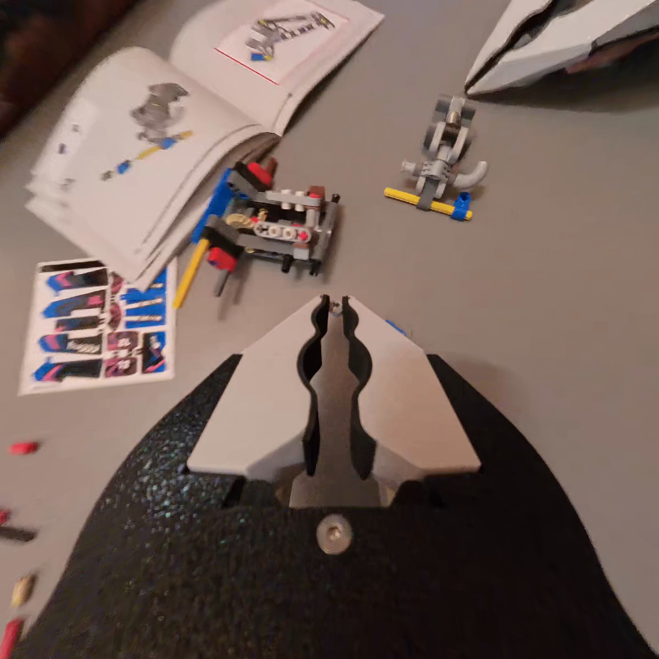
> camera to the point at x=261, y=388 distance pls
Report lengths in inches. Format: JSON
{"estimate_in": 3.3}
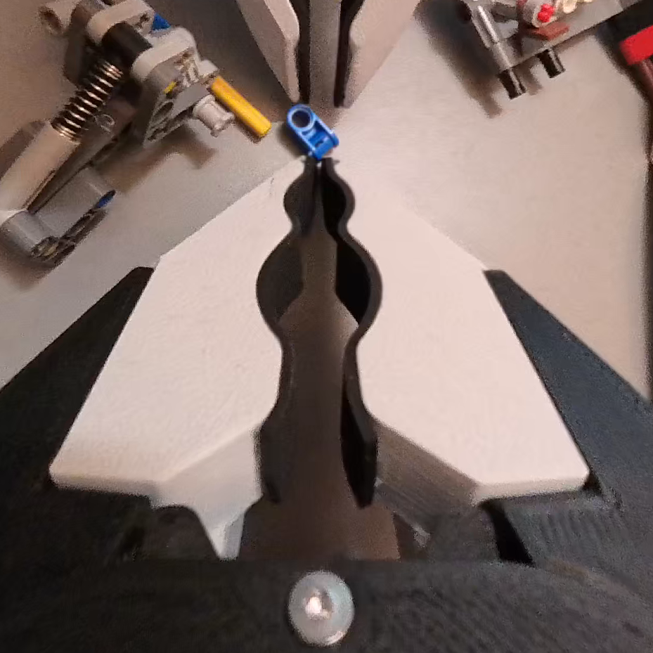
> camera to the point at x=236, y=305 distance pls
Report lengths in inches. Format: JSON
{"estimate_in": 3.5}
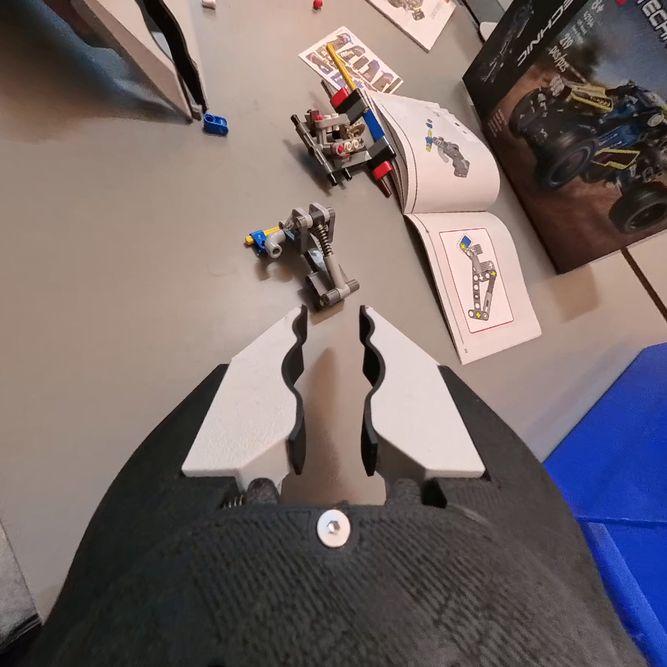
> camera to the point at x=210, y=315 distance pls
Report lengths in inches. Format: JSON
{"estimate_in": 6.4}
